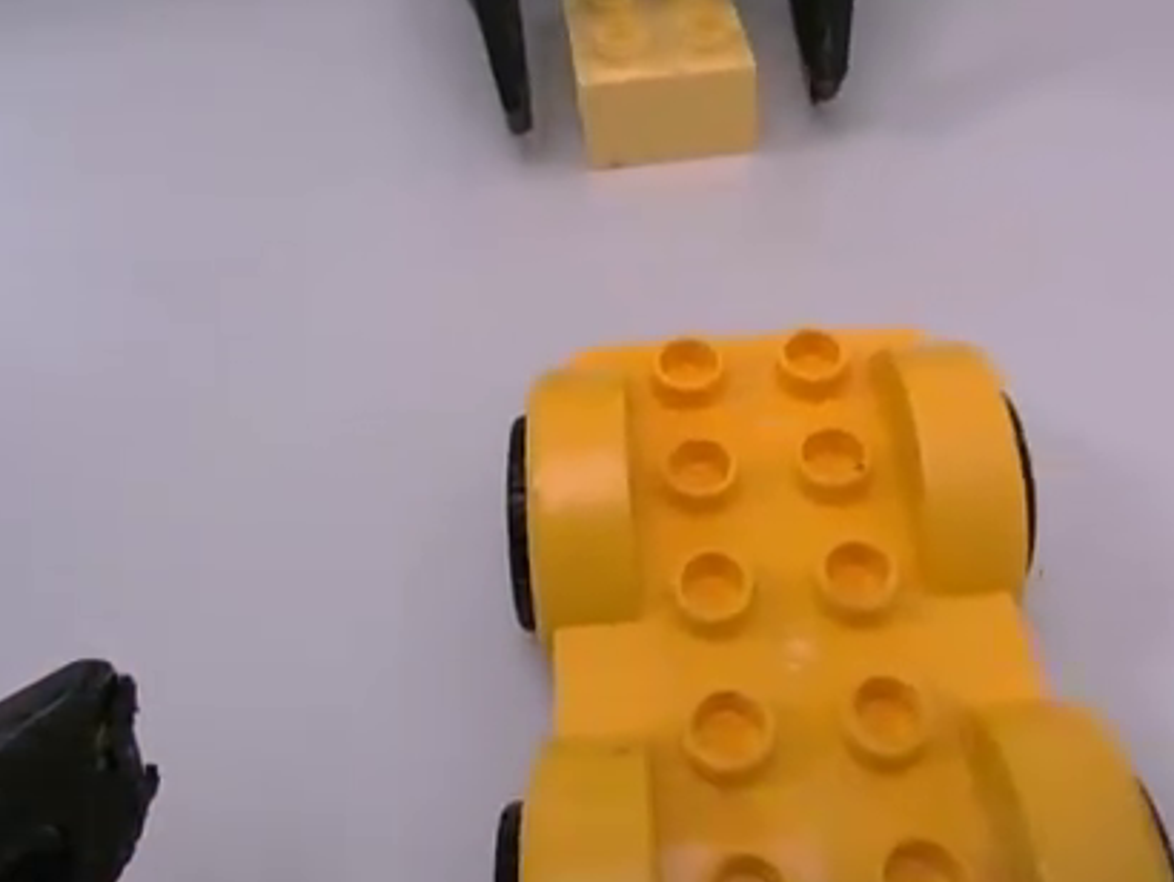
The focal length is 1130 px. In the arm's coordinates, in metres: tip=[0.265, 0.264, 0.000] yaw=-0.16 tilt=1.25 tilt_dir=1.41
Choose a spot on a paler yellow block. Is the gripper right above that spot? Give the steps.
Paler yellow block: pixel (662, 64)
Where the gripper would land: (687, 802)
Gap right in the image ≈ -0.003 m
Gap up in the image ≈ 0.128 m
Image right, in the arm's axes = (cos(yaw), sin(yaw)) = (cos(-0.16), sin(-0.16)) = (0.987, -0.159)
Image up, in the arm's axes = (-sin(yaw), cos(yaw)) = (0.159, 0.987)
Move = gap right × image right + gap up × image up = -0.003 × (0.987, -0.159) + 0.128 × (0.159, 0.987) = (0.017, 0.127) m
Goal = tip + move = (0.265, 0.264) + (0.017, 0.127) = (0.282, 0.391) m
Distance to move = √(0.017² + 0.127²) = 0.128 m
Lined up (within 0.02 m)? 0.128 ≥ 0.02, so no
